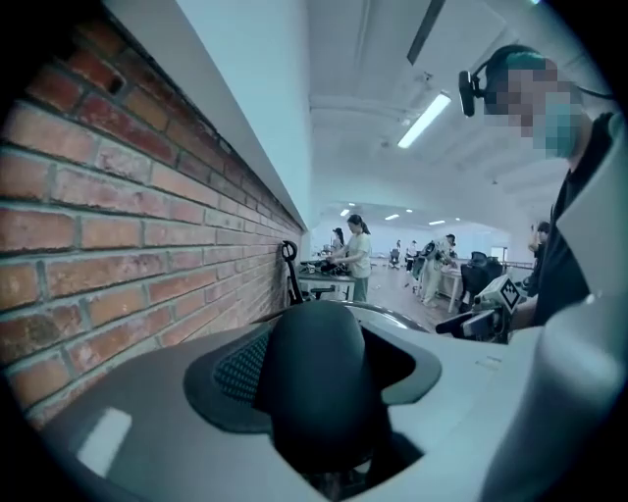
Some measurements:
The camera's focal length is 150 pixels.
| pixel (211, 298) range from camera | 0.40 m |
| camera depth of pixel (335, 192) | 2.95 m |
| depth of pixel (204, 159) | 0.32 m |
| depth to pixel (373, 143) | 2.23 m |
